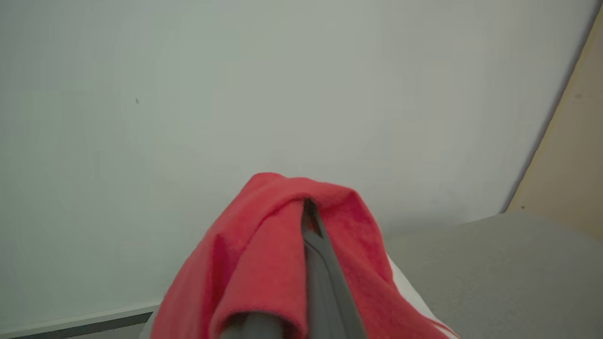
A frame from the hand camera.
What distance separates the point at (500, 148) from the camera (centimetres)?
81.0 cm
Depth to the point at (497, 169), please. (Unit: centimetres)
86.6 cm
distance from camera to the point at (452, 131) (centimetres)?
68.4 cm
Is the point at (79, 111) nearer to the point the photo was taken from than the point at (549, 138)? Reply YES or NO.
YES
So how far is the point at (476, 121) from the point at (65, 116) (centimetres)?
100.0 cm
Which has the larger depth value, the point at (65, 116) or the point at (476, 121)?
the point at (476, 121)
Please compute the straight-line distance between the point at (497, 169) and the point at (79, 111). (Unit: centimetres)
124.5 cm
